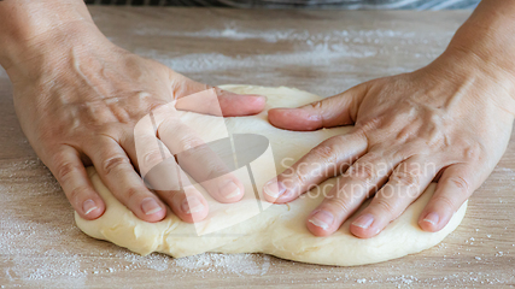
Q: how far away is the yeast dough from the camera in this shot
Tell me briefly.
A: The distance from the camera to the yeast dough is 48.5 cm.
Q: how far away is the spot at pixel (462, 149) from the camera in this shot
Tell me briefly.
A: The distance from the camera to the spot at pixel (462, 149) is 51.7 cm.
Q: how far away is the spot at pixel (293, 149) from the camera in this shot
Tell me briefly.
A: The distance from the camera to the spot at pixel (293, 149) is 53.6 cm.
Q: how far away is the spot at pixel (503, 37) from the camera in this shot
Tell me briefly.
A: The distance from the camera to the spot at pixel (503, 37) is 54.6 cm.
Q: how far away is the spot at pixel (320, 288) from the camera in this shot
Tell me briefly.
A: The distance from the camera to the spot at pixel (320, 288) is 46.2 cm.
